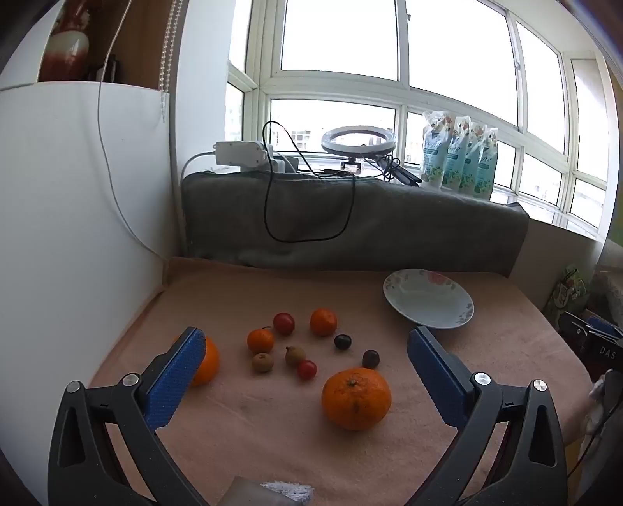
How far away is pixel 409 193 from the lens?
414 millimetres

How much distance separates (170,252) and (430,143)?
709 mm

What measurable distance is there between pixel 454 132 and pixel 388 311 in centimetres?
54.5

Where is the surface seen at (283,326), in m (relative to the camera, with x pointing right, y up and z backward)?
(-0.034, -0.098, -0.336)

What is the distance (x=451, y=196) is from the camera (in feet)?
1.368

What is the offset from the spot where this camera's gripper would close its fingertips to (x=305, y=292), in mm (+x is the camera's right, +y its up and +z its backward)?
(-2, -28, -303)

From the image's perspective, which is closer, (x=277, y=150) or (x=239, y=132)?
(x=239, y=132)

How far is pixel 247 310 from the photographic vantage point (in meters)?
0.384

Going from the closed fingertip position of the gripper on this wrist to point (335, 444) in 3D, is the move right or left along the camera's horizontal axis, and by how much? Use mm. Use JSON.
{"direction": "right", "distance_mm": 29}

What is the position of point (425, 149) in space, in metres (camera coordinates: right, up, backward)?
(0.338, 0.310, -0.569)

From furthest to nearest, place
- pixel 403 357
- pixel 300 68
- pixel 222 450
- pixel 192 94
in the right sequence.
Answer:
pixel 300 68 > pixel 192 94 > pixel 403 357 > pixel 222 450

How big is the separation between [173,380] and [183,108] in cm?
51.9

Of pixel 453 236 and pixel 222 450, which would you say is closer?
pixel 222 450

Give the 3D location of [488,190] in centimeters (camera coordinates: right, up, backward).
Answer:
(55.1, 20.8, -54.8)

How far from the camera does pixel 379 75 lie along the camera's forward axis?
88.8 cm

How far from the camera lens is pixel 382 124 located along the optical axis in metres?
1.039

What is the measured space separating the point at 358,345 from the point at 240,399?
0.593ft

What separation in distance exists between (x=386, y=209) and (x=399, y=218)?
0.032 metres

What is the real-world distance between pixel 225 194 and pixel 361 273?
0.309 meters

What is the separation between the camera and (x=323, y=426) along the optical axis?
211 millimetres

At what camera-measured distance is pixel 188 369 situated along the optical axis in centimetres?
8.6

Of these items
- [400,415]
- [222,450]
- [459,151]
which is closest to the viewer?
[222,450]

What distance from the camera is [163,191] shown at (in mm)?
393

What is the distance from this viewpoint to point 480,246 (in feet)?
1.487

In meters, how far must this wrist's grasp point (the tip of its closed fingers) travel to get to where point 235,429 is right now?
0.180

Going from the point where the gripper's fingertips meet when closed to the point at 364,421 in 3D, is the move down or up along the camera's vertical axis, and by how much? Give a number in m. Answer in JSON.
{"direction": "down", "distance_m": 0.121}

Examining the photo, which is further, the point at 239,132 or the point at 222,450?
the point at 239,132
